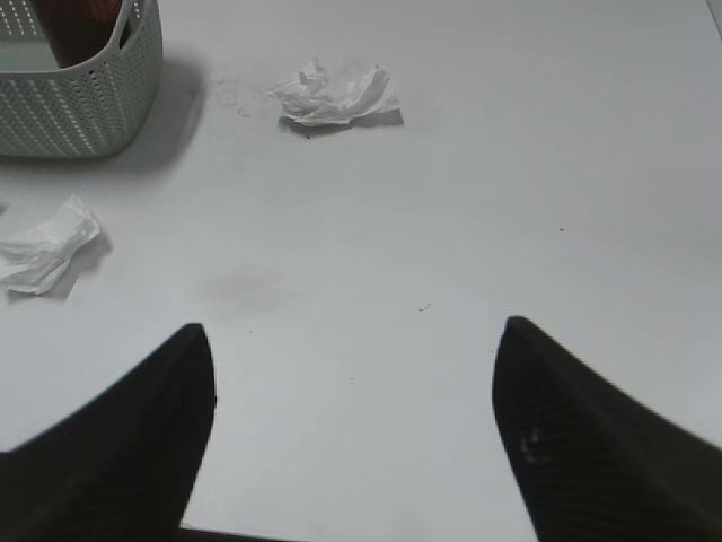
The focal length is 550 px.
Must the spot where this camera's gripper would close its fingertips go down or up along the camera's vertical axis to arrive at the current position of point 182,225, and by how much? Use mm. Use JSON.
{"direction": "up", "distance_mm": 43}

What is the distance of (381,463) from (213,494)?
9.0cm

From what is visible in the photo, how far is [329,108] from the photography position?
42.6cm

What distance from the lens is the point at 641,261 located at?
0.380 metres

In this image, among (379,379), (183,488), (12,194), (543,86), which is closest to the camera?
(183,488)

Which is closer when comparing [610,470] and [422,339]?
[610,470]

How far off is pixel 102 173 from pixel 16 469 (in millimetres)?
381

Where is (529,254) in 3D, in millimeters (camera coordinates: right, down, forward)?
(114, 3, 381)

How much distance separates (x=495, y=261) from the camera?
37.7 centimetres

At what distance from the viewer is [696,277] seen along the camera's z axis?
0.374 m

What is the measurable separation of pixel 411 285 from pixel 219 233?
0.137 metres

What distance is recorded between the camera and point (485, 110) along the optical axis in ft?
1.497

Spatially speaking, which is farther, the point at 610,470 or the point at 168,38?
the point at 168,38

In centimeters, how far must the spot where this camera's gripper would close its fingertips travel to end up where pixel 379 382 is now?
21.5

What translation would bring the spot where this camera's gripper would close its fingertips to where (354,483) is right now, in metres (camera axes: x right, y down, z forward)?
(-0.003, 0.099, 0.178)

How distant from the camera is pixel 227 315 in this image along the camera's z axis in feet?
1.149

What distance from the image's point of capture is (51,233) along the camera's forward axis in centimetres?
35.8

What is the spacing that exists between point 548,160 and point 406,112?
119mm

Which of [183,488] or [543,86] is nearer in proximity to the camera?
[183,488]

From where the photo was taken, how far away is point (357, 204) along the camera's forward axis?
40.0 cm

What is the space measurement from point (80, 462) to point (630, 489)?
0.069m

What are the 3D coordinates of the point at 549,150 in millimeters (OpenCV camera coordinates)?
(145, -78, 433)

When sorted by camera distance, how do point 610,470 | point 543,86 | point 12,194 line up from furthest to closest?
point 543,86, point 12,194, point 610,470

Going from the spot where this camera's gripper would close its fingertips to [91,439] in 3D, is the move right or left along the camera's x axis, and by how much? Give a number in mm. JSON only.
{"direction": "left", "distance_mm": 36}

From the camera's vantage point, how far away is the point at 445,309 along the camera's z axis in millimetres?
356

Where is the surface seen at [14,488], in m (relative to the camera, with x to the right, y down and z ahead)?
(-0.041, 0.028, 0.065)

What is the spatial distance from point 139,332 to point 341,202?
160mm
